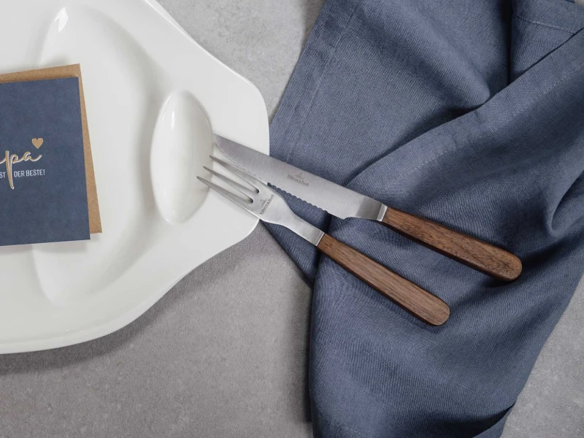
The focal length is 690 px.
Input: Estimate depth: the wooden knife handle at x=456, y=245. Use a full sentence.
Output: Looking through the camera, the wooden knife handle at x=456, y=245 is about 19.3 inches away.
Input: Need the wooden knife handle at x=456, y=245's length. Use a full sentence.
Output: The estimate for the length of the wooden knife handle at x=456, y=245 is 4.1 inches.
Input: Width across the wooden knife handle at x=456, y=245, please. Use a full sentence.
Output: Width-wise, the wooden knife handle at x=456, y=245 comes in at 0.7 inches.
Input: Estimate the physical length of the fork tine at x=226, y=193 from the picture. Use a full sentence.
Output: Based on the photo, the length of the fork tine at x=226, y=193 is estimated at 1.6 inches.
Input: From end to end, how long is the table knife at x=372, y=212? Use a full sentence.
Output: Based on the photo, the length of the table knife at x=372, y=212 is estimated at 9.1 inches.
Input: length the dinner fork at x=328, y=244 please
Use a full sentence.
Output: The estimate for the length of the dinner fork at x=328, y=244 is 8.0 inches.
